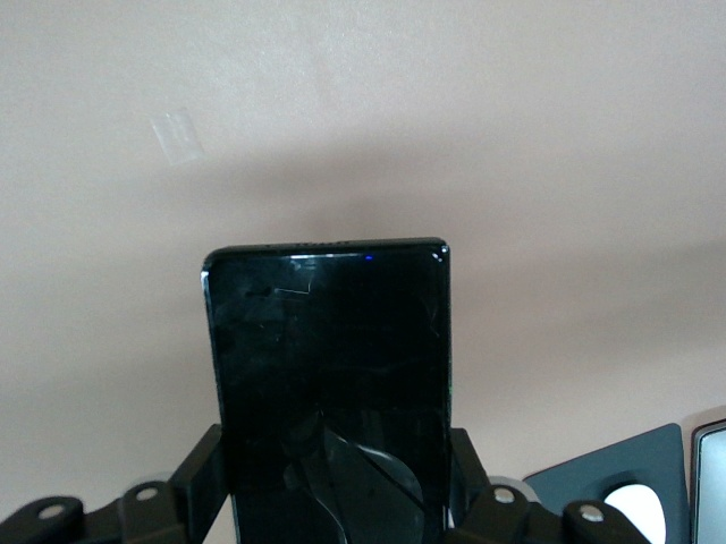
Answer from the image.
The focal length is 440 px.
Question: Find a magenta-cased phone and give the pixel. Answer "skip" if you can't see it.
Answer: skip

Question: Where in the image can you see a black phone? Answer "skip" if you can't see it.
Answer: (330, 341)

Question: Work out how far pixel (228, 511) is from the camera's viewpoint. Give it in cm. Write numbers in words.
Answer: thirty-nine centimetres

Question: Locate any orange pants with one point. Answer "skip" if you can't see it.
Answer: skip

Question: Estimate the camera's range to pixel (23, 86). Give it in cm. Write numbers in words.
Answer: twenty-six centimetres

